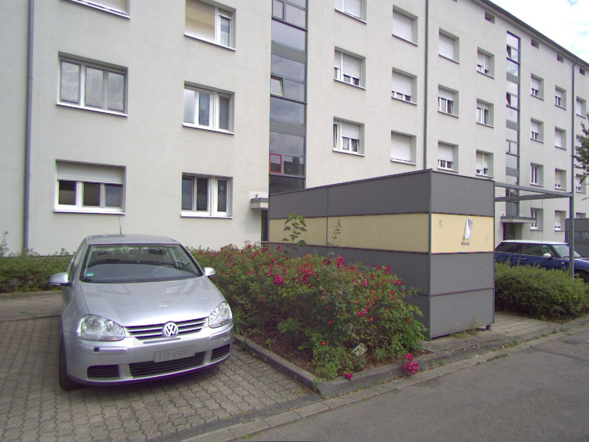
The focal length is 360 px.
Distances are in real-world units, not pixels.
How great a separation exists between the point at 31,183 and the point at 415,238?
9.51 meters

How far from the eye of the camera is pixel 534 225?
2490 centimetres

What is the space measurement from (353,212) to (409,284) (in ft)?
5.26

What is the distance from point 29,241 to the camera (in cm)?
919

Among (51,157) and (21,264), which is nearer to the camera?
(21,264)

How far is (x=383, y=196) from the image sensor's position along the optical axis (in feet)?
18.5

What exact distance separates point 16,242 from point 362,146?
41.5 feet

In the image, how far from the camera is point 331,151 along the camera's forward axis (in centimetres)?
1478

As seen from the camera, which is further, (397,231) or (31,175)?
(31,175)

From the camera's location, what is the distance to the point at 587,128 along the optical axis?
67.4 ft

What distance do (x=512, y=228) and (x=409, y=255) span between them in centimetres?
2189

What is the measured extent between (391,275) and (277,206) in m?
3.90

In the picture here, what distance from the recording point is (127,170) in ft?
34.5

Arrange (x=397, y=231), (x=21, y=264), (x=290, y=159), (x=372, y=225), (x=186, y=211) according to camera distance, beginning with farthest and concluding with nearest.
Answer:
(x=290, y=159)
(x=186, y=211)
(x=21, y=264)
(x=372, y=225)
(x=397, y=231)

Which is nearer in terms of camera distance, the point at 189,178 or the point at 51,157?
the point at 51,157

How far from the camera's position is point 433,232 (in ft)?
16.6

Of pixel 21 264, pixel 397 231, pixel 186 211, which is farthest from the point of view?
pixel 186 211

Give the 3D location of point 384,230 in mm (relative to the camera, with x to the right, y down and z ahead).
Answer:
(1387, 142, 5601)

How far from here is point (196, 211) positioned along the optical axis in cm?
1196

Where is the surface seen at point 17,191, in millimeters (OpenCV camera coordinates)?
(-7070, -714, 9076)

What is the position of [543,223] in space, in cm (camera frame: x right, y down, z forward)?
(1691, 15, 2504)

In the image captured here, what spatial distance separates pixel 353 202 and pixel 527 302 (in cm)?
401

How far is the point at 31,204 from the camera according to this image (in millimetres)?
9226
